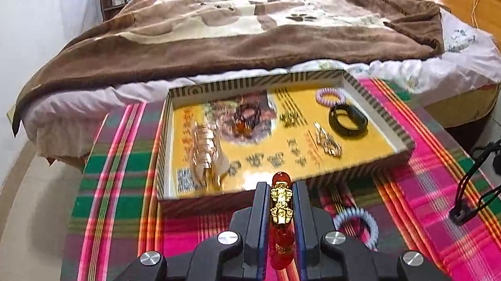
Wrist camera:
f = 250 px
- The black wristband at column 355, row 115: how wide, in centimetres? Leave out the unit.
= 6.2
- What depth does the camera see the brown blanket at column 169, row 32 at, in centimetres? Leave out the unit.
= 78.5
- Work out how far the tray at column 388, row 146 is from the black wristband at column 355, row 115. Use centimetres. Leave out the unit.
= 7.0
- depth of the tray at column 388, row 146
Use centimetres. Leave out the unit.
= 35.6
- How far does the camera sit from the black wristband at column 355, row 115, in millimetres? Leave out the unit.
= 387
